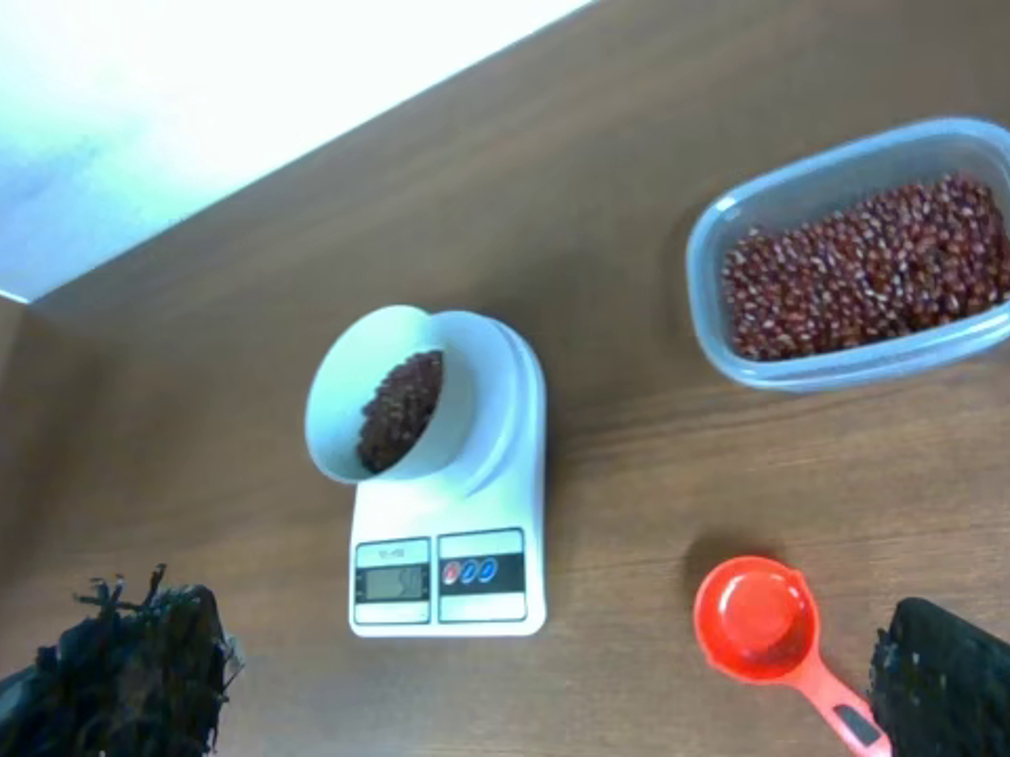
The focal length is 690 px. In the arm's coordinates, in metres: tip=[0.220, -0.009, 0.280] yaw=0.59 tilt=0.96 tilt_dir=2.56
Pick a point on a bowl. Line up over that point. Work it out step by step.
Bowl: at (933, 148)
Going straight down, the gripper lands at: (853, 669)
Gap right in the image ≈ 0.084 m
Gap up in the image ≈ 0.230 m
Image right, in the arm's axes = (cos(yaw), sin(yaw)) = (cos(0.59), sin(0.59)) = (0.831, 0.556)
Image up, in the arm's axes = (-sin(yaw), cos(yaw)) = (-0.556, 0.831)
Move = gap right · image right + gap up · image up = 0.084 · (0.831, 0.556) + 0.230 · (-0.556, 0.831) = (-0.058, 0.238) m
New position = tip + move = (0.220, -0.009) + (-0.058, 0.238) = (0.162, 0.229) m
Length of the move = √((-0.058)² + 0.238²) = 0.245 m
Lined up before the move (within 0.02 m)? 0.245 ≥ 0.02, so no
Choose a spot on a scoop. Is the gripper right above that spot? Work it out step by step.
Scoop: at (756, 612)
Going straight down, the gripper lands at: (853, 669)
Gap right in the image ≈ -0.039 m
Gap up in the image ≈ 0.026 m
Image right, in the arm's axes = (cos(yaw), sin(yaw)) = (cos(0.59), sin(0.59)) = (0.831, 0.556)
Image up, in the arm's axes = (-sin(yaw), cos(yaw)) = (-0.556, 0.831)
Move = gap right · image right + gap up · image up = -0.039 · (0.831, 0.556) + 0.026 · (-0.556, 0.831) = (-0.047, 0.000) m
New position = tip + move = (0.220, -0.009) + (-0.047, 0.000) = (0.173, -0.009) m
Length of the move = √((-0.047)² + 0.000²) = 0.047 m
Lined up (within 0.02 m)? 0.047 ≥ 0.02, so no
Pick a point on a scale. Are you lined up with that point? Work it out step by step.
Scale: at (447, 524)
Going straight down, the gripper lands at: (853, 669)
Gap right in the image ≈ -0.235 m
Gap up in the image ≈ 0.090 m
Image right, in the arm's axes = (cos(yaw), sin(yaw)) = (cos(0.59), sin(0.59)) = (0.831, 0.556)
Image up, in the arm's axes = (-sin(yaw), cos(yaw)) = (-0.556, 0.831)
Move = gap right · image right + gap up · image up = -0.235 · (0.831, 0.556) + 0.090 · (-0.556, 0.831) = (-0.245, -0.056) m
New position = tip + move = (0.220, -0.009) + (-0.245, -0.056) = (-0.025, -0.065) m
Length of the move = √((-0.245)² + (-0.056)²) = 0.251 m
Lined up (within 0.02 m)? 0.251 ≥ 0.02, so no
